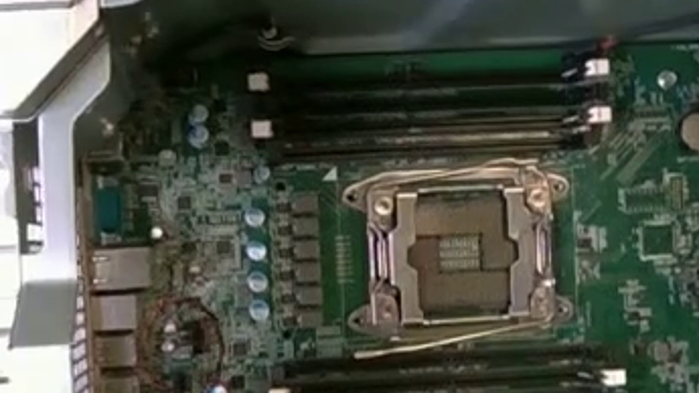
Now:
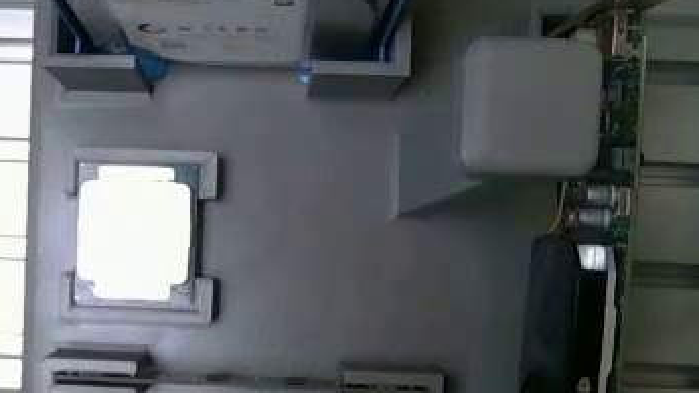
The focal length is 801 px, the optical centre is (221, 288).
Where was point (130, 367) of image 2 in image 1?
out of view
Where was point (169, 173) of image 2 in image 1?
out of view
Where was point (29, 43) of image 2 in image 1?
out of view
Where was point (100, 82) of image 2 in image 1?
out of view
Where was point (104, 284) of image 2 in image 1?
out of view
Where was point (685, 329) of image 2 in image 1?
out of view
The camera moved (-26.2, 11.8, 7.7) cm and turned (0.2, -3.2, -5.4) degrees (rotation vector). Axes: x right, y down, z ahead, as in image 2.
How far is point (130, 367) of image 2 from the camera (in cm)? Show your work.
Match in image 1: out of view, so can't triangulate
Estimated depth ~ 28.8 cm
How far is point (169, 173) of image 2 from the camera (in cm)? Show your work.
Match in image 1: out of view, so can't triangulate
Estimated depth ~ 29.7 cm
